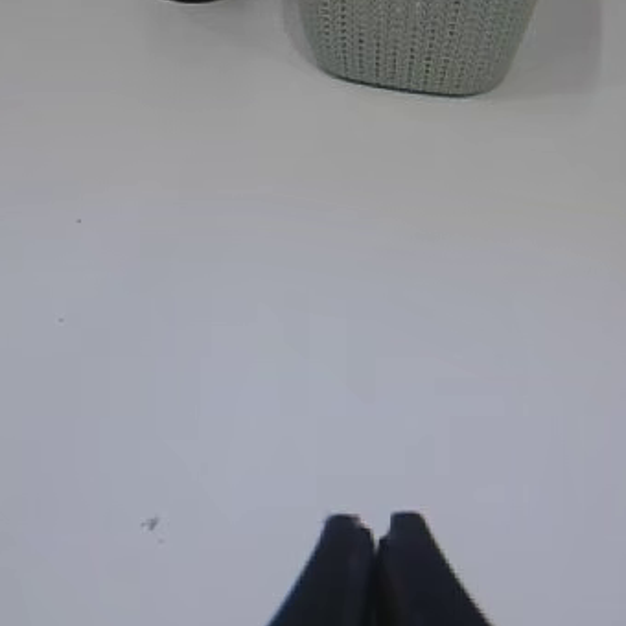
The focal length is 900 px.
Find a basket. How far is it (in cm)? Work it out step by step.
Position in the image: (442, 37)
Edge pixels: (302, 20), (529, 20)
Size in the image = 529 - 302 = 227 px
Physical size ≈ 13.3 cm
Depth = focal length * physical size / size in the image = 900 * 13.3 / 227 = 52.7 cm
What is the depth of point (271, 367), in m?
0.41
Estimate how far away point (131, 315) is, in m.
0.43
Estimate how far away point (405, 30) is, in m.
0.52
